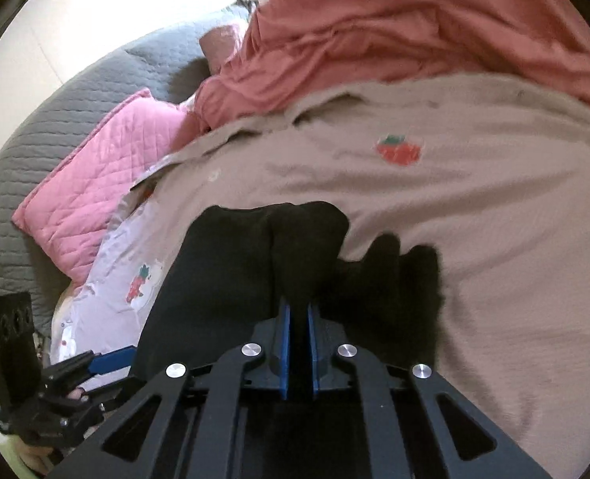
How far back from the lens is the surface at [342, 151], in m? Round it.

0.28 meters

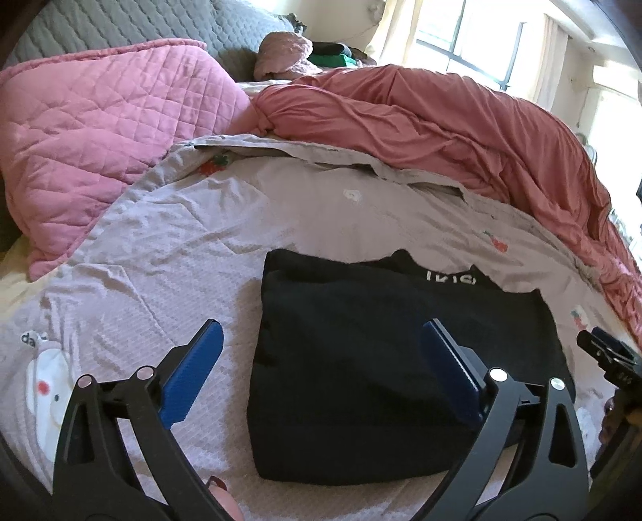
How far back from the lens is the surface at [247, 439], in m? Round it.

0.14 meters

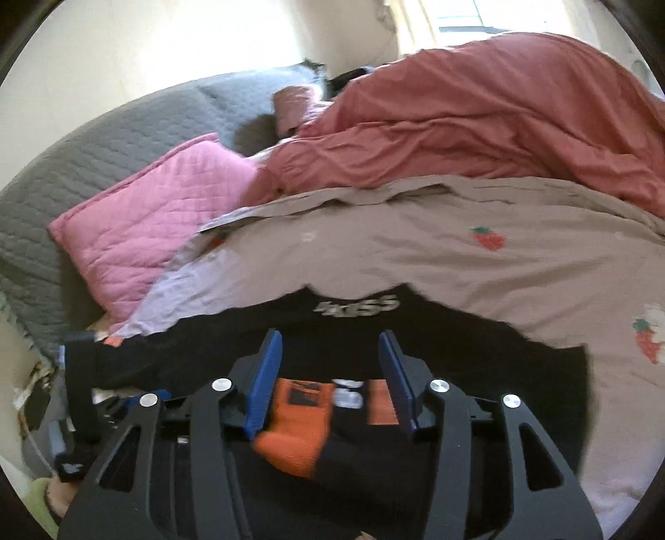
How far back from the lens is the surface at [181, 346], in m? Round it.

0.31 meters

